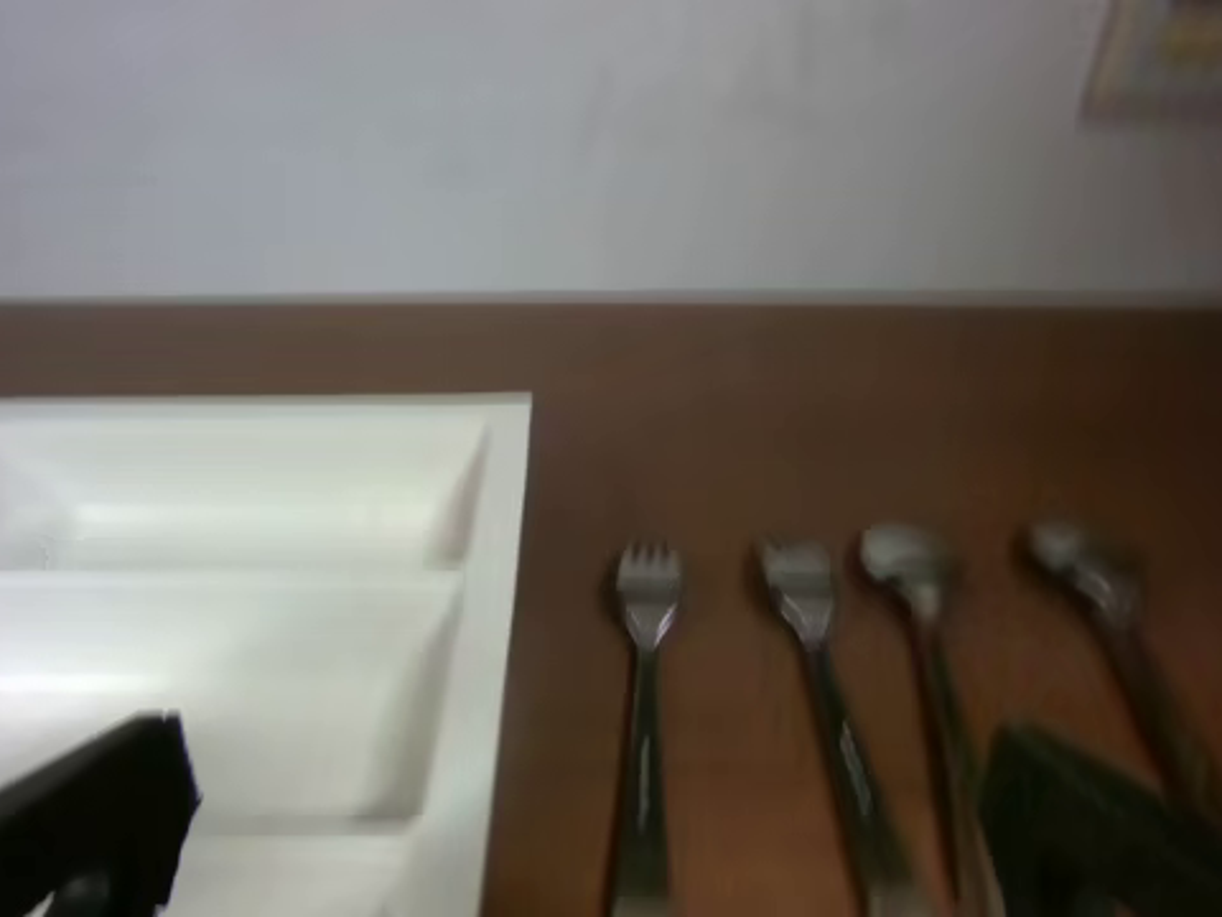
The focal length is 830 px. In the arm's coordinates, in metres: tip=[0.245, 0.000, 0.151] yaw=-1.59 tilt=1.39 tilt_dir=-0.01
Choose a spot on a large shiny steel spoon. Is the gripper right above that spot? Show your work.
Large shiny steel spoon: at (910, 561)
Spot straight below the gripper: below the picture
Error right in the picture ≈ 0.143 m
Error up in the picture ≈ 0.216 m
Picture right, in the arm's axes = (cos(yaw), sin(yaw)) = (cos(-1.59), sin(-1.59)) = (-0.019, -1.000)
Picture up, in the arm's axes = (-sin(yaw), cos(yaw)) = (1.000, -0.019)
Move = error right · picture right + error up · picture up = 0.143 · (-0.019, -1.000) + 0.216 · (1.000, -0.019) = (0.213, -0.147) m
Goal = tip + move = (0.245, 0.000) + (0.213, -0.147) = (0.458, -0.147) m
Length of the move = √(0.213² + (-0.147)²) = 0.259 m
Lined up (within 0.02 m)? 0.259 ≥ 0.02, so no
